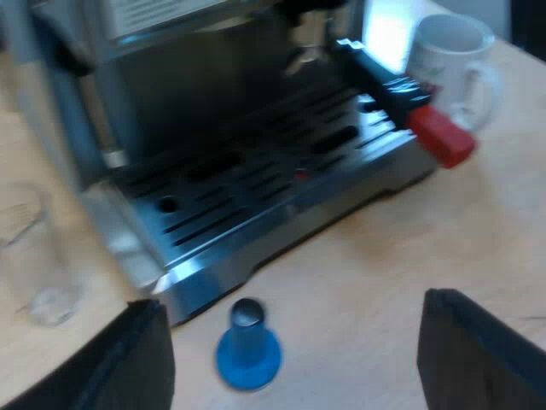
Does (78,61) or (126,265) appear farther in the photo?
(126,265)

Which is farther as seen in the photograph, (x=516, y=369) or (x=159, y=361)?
(x=159, y=361)

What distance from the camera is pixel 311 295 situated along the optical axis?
0.436 m

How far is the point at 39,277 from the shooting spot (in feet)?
1.205

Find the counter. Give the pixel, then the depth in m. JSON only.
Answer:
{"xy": [367, 256], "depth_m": 0.464}

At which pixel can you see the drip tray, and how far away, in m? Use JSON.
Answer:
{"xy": [256, 192], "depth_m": 0.436}

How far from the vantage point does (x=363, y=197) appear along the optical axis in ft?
1.546

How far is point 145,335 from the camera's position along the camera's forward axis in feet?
0.328

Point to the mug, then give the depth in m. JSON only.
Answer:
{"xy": [452, 68], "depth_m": 0.524}

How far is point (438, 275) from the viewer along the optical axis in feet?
1.487

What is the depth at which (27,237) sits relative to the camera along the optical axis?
1.089 ft

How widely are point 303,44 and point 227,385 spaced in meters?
0.268

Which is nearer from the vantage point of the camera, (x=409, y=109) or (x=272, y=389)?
(x=409, y=109)

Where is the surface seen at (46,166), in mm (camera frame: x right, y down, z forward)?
(-238, -52, 533)

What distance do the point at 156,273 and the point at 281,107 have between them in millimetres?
220

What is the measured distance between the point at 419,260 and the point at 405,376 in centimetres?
11.3

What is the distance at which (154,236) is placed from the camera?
402 mm

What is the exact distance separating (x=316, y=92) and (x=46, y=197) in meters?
0.286

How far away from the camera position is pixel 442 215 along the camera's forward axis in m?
0.499

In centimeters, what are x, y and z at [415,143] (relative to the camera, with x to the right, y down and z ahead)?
(12.6, -6.9, 48.2)

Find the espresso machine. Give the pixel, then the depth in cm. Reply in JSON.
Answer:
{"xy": [196, 102], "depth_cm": 45.4}
